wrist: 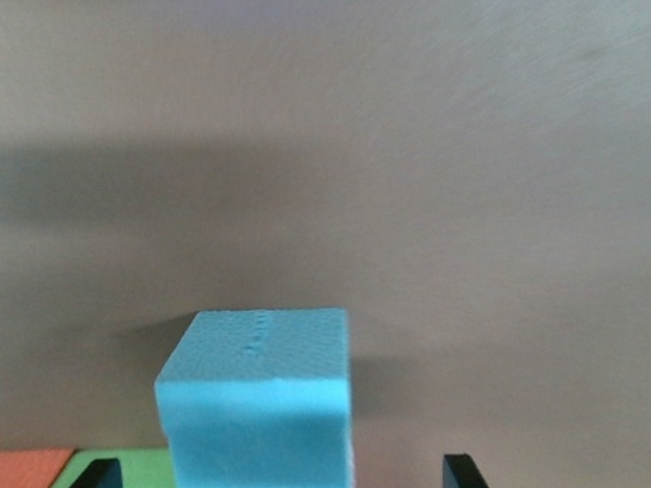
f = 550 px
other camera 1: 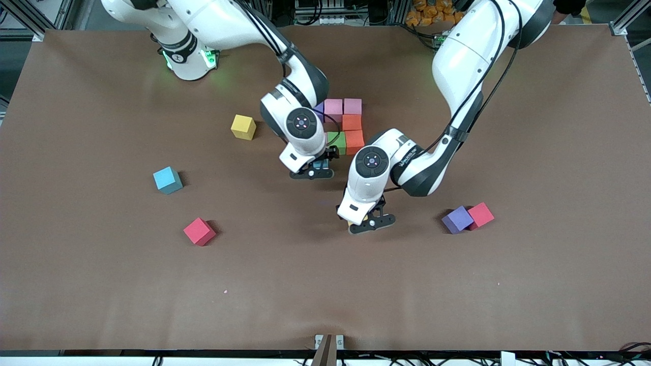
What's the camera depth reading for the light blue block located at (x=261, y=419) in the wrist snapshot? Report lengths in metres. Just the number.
0.16
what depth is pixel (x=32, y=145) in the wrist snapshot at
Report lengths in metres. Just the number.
0.20
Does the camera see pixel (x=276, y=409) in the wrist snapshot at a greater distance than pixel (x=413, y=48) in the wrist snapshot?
No
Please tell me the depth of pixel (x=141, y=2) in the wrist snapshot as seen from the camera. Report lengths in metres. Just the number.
0.19
